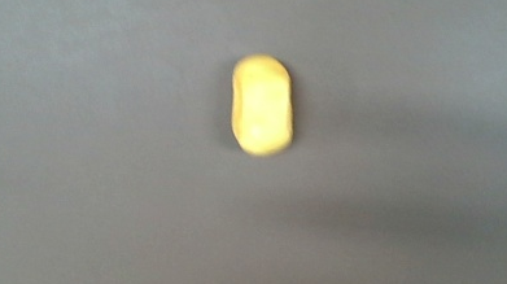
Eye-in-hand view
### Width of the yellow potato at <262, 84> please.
0.053 meters

